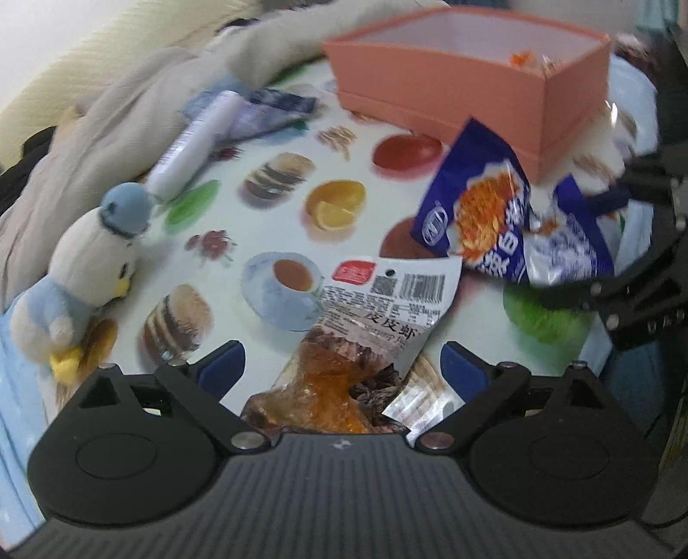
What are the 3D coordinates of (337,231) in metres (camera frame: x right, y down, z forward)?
(-0.006, -0.038, 0.311)

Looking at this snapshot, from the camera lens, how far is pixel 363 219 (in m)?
0.31

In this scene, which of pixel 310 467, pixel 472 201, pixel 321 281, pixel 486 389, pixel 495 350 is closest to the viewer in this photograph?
pixel 310 467

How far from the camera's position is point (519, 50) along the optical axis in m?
0.41

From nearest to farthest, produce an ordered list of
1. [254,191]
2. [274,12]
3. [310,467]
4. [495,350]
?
[310,467] < [495,350] < [254,191] < [274,12]

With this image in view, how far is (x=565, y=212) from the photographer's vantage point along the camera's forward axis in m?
0.19

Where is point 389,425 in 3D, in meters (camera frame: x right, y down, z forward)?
(0.029, 0.098, 0.187)

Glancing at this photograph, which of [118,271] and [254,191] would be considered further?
[254,191]

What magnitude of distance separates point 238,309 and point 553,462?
0.28 metres

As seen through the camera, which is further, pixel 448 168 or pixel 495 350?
pixel 448 168

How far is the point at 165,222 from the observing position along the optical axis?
15.99 inches

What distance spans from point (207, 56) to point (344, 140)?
0.48 m

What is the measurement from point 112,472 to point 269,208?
34.0 cm

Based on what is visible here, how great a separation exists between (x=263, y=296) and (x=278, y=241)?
0.07 metres

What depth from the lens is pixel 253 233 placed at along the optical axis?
0.34 meters

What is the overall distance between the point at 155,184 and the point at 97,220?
0.458 feet

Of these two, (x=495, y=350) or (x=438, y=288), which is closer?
(x=495, y=350)

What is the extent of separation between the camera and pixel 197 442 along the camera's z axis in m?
0.06

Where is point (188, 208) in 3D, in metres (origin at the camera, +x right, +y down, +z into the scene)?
(-0.218, -0.088, 0.412)

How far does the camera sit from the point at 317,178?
1.220ft

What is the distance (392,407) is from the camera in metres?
0.20

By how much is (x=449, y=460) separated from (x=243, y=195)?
39.1cm

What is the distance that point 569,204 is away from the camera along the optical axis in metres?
0.18
